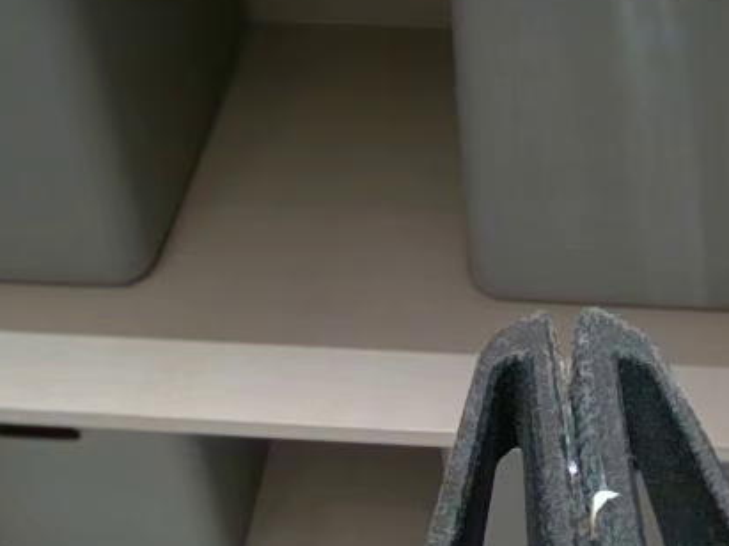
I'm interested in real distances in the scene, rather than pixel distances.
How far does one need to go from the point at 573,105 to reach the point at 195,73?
0.338 meters

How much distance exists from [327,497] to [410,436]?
0.470m

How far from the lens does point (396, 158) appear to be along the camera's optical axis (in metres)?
0.912

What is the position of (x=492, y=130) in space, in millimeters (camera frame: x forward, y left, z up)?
(684, -76, 83)

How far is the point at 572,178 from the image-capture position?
699 mm

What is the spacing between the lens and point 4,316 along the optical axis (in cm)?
80.8

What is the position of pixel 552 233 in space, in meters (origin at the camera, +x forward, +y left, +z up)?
(0.734, -0.120, 0.025)

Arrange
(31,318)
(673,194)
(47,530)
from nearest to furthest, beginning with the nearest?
1. (673,194)
2. (31,318)
3. (47,530)

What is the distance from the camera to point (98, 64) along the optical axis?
2.320 ft

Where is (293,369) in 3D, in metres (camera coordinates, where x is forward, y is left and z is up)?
(0.759, 0.046, -0.064)

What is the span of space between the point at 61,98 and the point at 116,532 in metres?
0.463

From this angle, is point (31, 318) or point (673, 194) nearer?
point (673, 194)

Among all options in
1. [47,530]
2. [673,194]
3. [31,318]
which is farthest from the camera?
[47,530]

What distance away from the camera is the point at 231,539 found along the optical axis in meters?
1.056

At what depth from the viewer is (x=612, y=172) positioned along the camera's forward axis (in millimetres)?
689

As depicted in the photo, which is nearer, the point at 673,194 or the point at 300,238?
the point at 673,194

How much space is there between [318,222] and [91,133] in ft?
0.640

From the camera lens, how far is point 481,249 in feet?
2.497

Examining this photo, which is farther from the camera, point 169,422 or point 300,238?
point 300,238

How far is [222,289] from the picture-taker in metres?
0.818

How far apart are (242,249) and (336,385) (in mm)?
149

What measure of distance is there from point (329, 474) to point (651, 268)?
538 mm

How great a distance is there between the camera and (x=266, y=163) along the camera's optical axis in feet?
3.002
